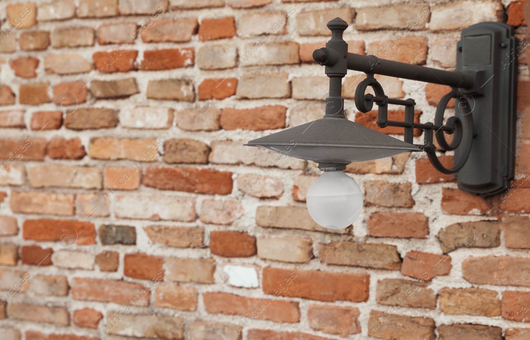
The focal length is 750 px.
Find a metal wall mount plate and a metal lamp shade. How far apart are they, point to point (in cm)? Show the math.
Metal wall mount plate: pixel (490, 106), depth ≈ 147.6 cm
Metal lamp shade: pixel (332, 141), depth ≈ 113.5 cm
Offset across the image ≈ 35.2 cm
Depth offset = 147.6 − 113.5 = 34.1 cm
Distance = √(offset across the image² + depth offset²) = √(35.2² + 34.1²) = 49.0 cm
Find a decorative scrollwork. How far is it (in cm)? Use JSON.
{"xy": [428, 127], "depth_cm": 140.0}
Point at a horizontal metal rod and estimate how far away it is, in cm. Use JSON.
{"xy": [407, 70], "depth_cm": 131.2}
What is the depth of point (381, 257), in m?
1.626
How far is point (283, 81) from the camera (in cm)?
170.1
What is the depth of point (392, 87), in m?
1.621
